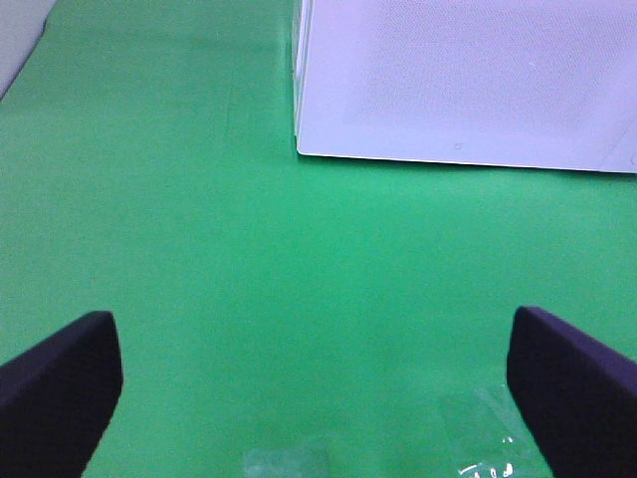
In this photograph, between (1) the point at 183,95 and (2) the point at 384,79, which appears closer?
(2) the point at 384,79

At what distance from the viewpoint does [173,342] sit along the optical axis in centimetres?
38.2

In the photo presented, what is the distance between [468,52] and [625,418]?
0.422m

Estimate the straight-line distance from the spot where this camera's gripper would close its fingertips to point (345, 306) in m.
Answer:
0.298

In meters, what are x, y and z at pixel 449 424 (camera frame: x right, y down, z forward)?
(0.095, 0.148, 0.354)

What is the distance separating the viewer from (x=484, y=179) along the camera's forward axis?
53.7cm

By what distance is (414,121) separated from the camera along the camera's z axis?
50.4 centimetres

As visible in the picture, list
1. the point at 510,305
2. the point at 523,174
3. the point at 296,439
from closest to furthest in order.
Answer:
the point at 296,439, the point at 510,305, the point at 523,174

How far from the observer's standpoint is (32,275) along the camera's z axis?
16.30 inches

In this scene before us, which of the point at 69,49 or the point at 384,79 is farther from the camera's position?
the point at 69,49

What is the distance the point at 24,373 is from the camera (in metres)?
0.087

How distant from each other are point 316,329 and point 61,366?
31.4 centimetres

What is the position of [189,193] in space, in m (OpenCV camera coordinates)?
(-0.127, -0.023, 0.489)

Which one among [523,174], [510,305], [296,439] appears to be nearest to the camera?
[296,439]

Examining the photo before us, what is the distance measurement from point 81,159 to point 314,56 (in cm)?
26.4

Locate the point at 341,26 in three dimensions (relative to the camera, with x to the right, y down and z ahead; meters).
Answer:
(0.022, -0.167, 0.431)

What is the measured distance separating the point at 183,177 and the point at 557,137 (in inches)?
15.49

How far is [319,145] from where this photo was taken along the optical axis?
0.524 meters

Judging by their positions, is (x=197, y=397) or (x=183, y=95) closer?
(x=197, y=397)

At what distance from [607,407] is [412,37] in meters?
0.404

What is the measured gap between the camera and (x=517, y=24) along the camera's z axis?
1.424 feet

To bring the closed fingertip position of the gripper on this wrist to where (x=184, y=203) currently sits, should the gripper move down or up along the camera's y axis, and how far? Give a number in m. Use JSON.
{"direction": "up", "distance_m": 0.045}

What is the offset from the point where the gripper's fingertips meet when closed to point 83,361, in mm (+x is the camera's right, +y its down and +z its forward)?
(-48, -2, -19)

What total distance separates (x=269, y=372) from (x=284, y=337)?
0.032 metres

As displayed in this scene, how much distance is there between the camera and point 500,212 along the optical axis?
0.505 meters

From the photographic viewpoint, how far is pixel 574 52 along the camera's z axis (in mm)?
453

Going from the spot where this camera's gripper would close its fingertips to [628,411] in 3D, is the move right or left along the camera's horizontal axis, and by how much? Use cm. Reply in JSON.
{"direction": "right", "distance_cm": 5.1}
